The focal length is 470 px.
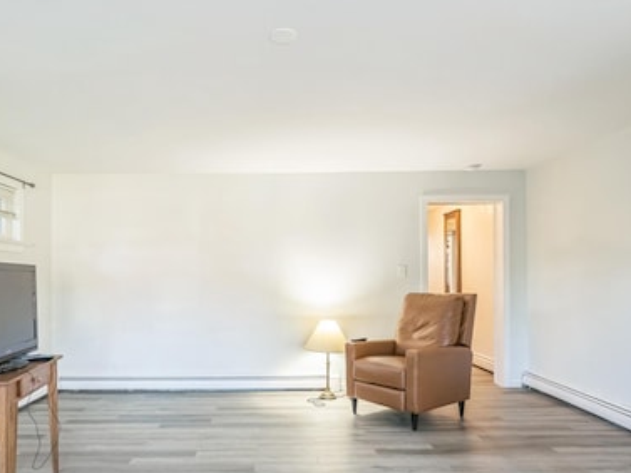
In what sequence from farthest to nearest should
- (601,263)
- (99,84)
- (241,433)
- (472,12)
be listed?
(601,263) → (241,433) → (99,84) → (472,12)

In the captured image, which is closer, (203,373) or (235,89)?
(235,89)

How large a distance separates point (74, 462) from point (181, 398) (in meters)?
1.57

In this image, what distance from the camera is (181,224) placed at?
4.66m

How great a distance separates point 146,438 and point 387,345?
213 cm

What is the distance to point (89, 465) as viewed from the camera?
2619 mm

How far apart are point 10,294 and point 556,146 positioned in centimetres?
411

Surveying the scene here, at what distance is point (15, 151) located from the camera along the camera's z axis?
371cm

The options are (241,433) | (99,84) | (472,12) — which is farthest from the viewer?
(241,433)

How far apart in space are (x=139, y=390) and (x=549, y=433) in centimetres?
359

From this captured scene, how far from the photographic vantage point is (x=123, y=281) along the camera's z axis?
179 inches

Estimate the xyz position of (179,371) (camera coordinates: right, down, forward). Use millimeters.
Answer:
(-1377, 1374, 4520)

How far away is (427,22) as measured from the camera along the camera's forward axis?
2084 millimetres

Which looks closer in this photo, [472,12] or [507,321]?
[472,12]

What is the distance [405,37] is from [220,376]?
11.7 feet

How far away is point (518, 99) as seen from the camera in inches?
117

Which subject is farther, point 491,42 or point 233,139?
point 233,139

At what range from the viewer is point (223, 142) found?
364cm

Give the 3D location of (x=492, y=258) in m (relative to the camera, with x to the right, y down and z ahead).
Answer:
(1.94, 0.26, 5.37)

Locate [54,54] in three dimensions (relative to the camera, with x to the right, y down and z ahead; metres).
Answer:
(-1.24, -0.85, 2.19)

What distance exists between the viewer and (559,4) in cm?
201

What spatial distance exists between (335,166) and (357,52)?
2234mm

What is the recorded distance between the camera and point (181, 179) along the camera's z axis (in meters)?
4.69
